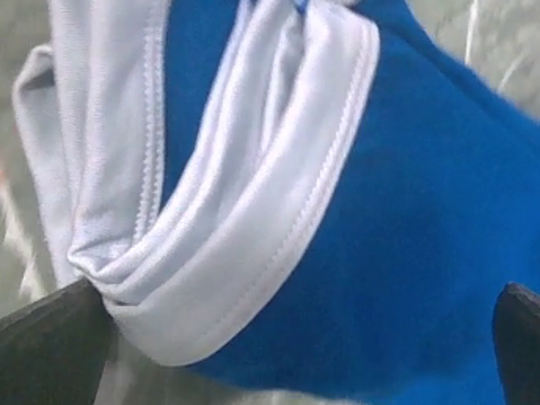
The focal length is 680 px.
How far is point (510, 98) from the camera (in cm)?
20.8
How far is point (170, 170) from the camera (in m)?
0.13
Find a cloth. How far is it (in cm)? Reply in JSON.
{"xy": [300, 190], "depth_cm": 13.5}
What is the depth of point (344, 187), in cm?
14.6
